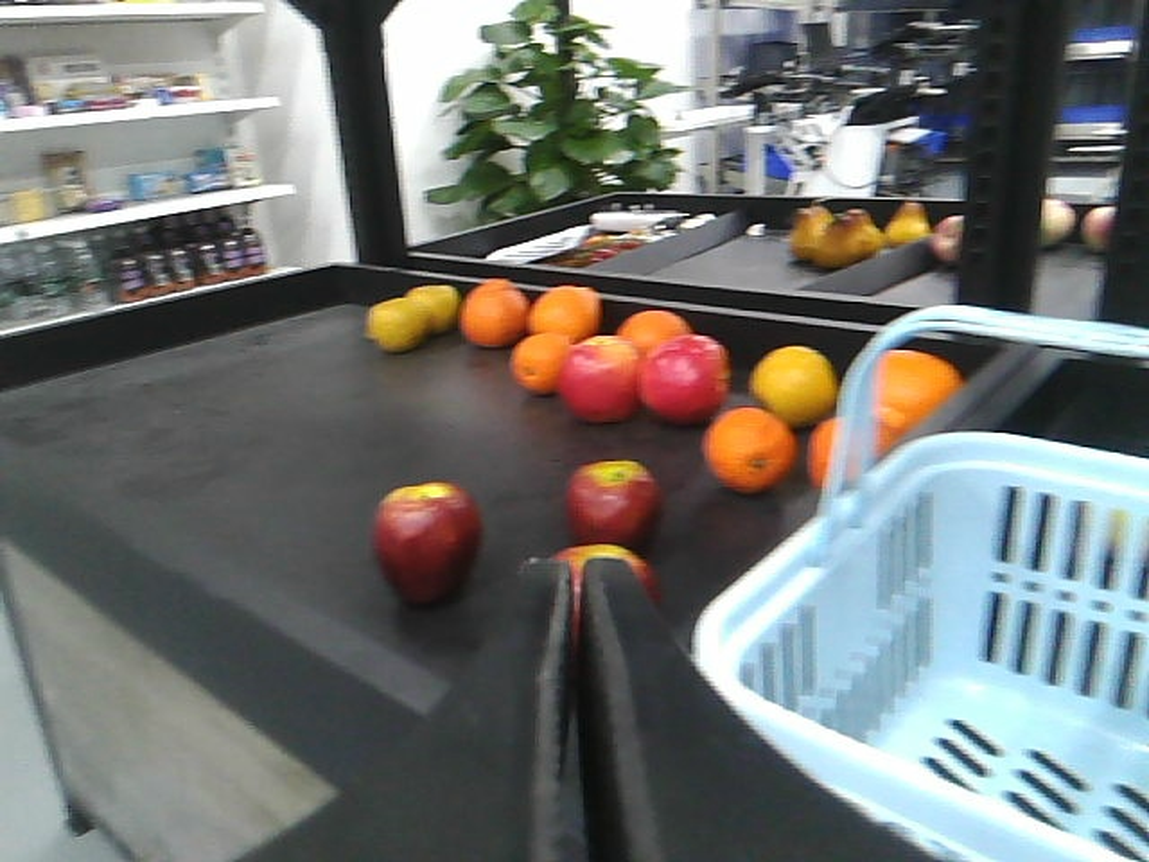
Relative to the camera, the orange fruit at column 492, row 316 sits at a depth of 1.21 metres.
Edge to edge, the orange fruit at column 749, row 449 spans 0.07 metres.
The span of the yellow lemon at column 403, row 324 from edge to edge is 0.09 metres.
